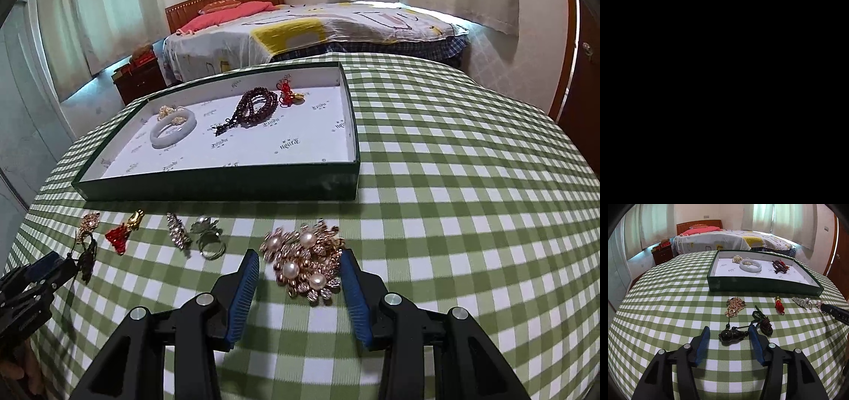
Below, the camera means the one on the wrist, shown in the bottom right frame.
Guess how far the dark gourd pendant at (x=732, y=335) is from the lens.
4.4 in.
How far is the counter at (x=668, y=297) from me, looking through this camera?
6.9 in.
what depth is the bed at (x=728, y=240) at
21.6 in.
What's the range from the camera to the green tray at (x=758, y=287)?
7.0 in.
